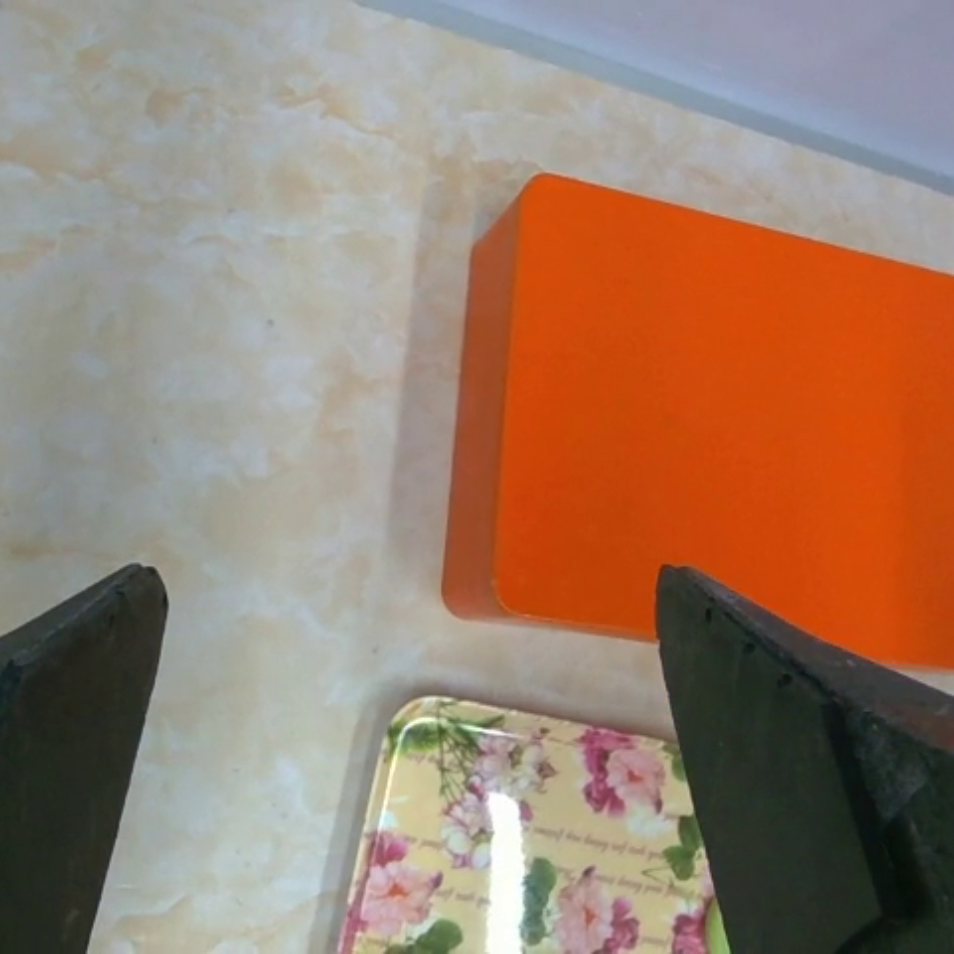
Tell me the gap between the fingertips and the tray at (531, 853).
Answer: About 29.3 cm
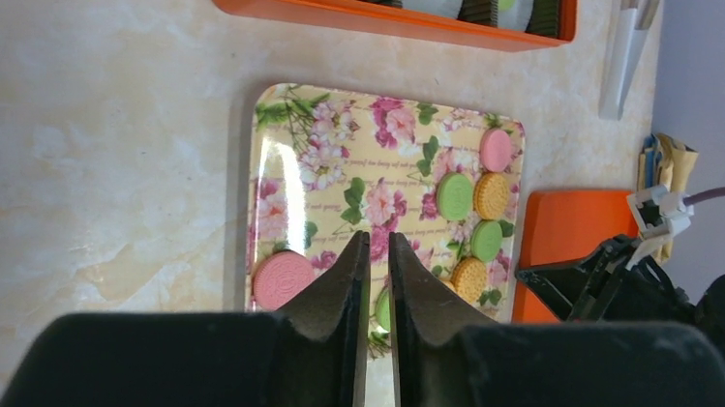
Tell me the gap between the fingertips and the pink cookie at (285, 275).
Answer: About 16.1 cm
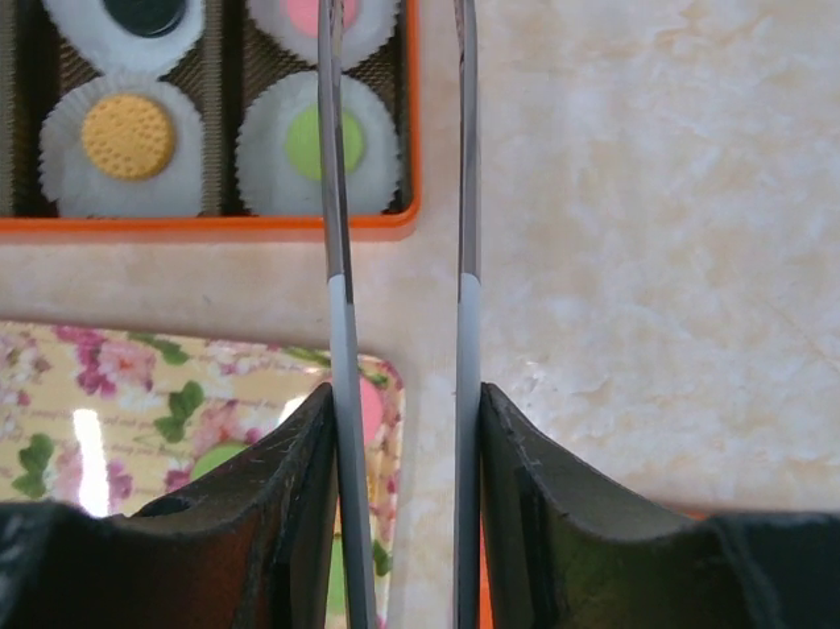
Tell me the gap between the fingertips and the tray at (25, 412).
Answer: About 28.7 cm
